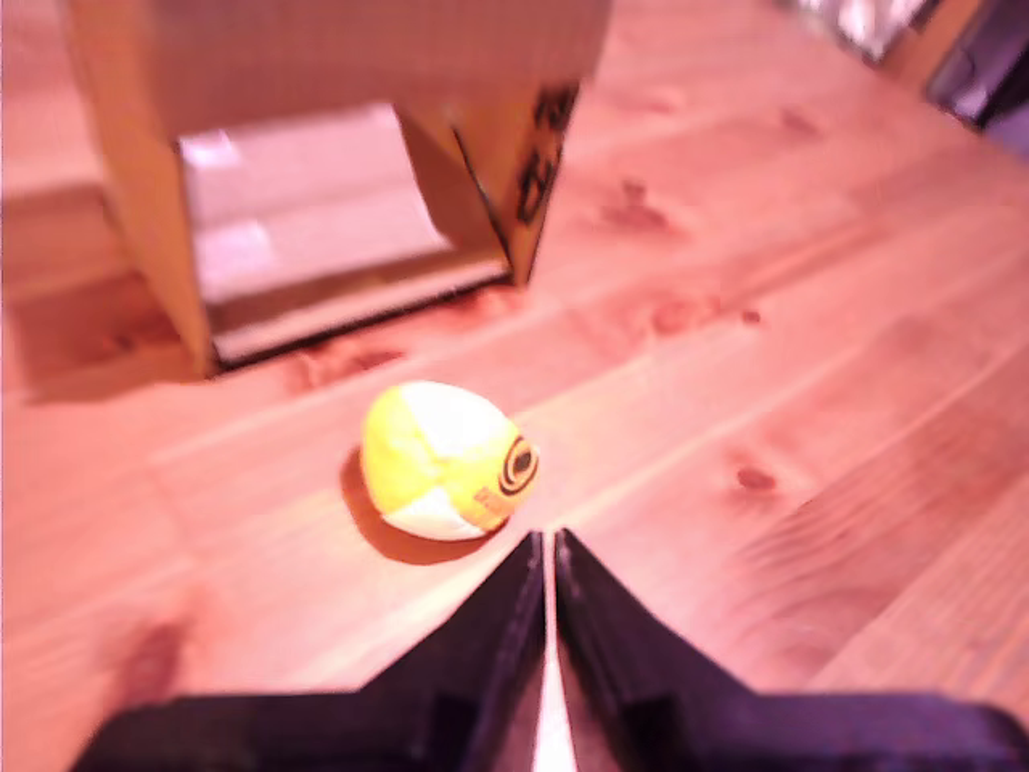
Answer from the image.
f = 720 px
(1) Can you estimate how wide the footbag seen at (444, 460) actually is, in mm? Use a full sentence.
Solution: The footbag seen at (444, 460) has a width of 56 mm.
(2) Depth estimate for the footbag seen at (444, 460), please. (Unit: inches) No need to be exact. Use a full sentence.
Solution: The footbag seen at (444, 460) appears at a camera distance of 9 in.
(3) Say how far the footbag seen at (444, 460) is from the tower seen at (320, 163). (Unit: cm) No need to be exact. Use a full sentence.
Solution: The distance separating the footbag seen at (444, 460) and the tower seen at (320, 163) is roughly 16 cm.
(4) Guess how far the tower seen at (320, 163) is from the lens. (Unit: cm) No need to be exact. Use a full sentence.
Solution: The camera is separated from the tower seen at (320, 163) by 31 cm.
